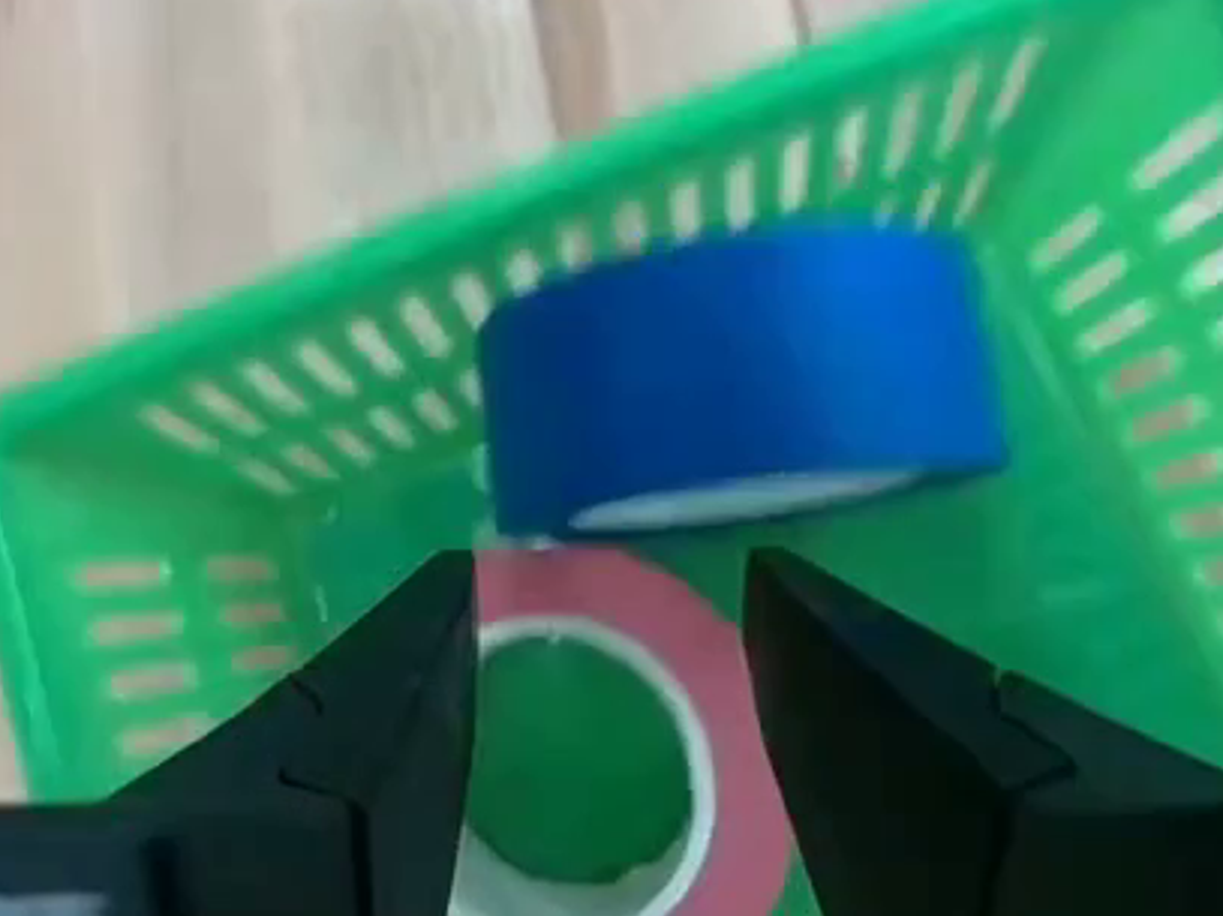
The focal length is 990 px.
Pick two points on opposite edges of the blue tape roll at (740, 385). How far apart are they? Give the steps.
Real size: about 5.6 cm
Edge pixels: (488, 419), (983, 337)
Size in the image = sqrt((983 - 488)^2 + (419 - 337)^2) = 502 px
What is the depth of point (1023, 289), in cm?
14.4
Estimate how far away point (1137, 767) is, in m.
0.064
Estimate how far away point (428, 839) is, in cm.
8.1
